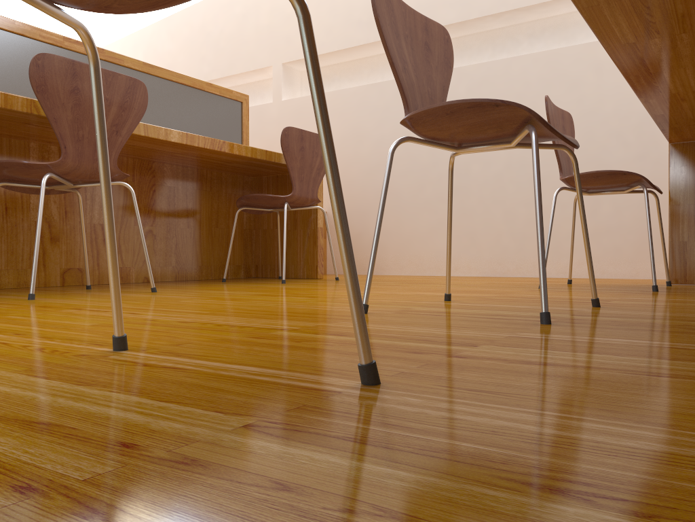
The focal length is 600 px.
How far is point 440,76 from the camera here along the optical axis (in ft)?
4.75

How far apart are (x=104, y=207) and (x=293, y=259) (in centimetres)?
249

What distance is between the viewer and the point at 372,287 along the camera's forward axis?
2266 millimetres

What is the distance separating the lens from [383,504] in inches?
10.8

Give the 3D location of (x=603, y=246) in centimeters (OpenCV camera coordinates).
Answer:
(130, -7, 306)

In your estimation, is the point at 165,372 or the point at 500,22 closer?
the point at 165,372

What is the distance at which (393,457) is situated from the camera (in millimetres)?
339

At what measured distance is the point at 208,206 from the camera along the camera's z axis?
10.1ft

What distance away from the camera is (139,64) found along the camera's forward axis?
2.77 m

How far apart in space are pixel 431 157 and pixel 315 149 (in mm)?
1036

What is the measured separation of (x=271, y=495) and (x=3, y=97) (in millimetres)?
1889

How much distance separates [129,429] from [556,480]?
10.5 inches

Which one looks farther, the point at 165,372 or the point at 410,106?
the point at 410,106

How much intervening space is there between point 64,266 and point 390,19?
69.7 inches

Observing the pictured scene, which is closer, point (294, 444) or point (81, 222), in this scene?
point (294, 444)

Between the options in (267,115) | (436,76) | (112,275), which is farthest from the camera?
(267,115)

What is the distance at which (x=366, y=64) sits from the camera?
4083 mm

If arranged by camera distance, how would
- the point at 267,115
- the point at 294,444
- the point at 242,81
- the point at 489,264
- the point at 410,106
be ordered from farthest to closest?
1. the point at 242,81
2. the point at 267,115
3. the point at 489,264
4. the point at 410,106
5. the point at 294,444

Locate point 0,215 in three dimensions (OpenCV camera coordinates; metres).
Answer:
(-1.28, -0.17, 2.21)

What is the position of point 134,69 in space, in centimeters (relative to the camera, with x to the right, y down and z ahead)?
(-97, -87, 275)

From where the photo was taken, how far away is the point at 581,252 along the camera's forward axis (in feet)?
10.2

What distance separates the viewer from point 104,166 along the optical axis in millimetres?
689

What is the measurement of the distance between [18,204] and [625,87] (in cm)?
280
